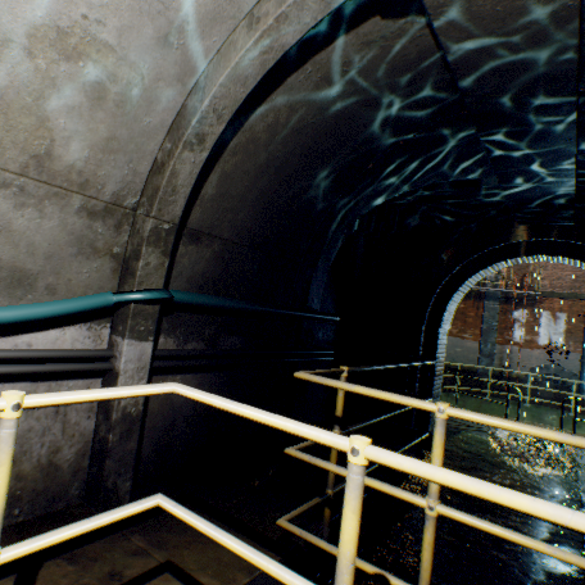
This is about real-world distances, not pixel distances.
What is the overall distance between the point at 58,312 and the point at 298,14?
2.41 metres

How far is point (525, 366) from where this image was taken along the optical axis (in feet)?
69.1

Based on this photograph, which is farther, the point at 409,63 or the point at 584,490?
the point at 584,490

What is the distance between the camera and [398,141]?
4606 mm

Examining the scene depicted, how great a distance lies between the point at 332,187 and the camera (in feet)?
15.6

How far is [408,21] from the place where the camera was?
10.1 feet

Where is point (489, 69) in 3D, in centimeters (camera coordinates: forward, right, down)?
(346, 155, -178)

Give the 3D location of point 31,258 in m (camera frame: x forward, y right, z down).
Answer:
(2.47, -1.69, -0.22)

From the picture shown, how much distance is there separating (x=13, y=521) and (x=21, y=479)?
0.28 m

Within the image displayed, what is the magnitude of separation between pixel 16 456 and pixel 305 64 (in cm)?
349

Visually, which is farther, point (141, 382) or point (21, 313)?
point (141, 382)

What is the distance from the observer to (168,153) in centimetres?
288

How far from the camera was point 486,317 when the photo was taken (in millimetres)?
21474

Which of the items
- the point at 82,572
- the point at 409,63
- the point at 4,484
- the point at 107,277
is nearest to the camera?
the point at 4,484

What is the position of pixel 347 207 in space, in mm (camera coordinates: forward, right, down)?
(5224, 649, -1070)

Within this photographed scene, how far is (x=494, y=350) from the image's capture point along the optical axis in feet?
70.0

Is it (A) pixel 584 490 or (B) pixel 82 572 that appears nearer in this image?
(B) pixel 82 572

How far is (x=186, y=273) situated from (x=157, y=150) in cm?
111

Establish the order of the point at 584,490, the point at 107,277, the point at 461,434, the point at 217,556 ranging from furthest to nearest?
the point at 461,434
the point at 584,490
the point at 107,277
the point at 217,556

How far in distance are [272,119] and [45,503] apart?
3.43 meters

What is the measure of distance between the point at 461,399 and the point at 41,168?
1835 centimetres

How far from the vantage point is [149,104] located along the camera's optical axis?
2706 mm

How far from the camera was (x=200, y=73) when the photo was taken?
2.79 metres
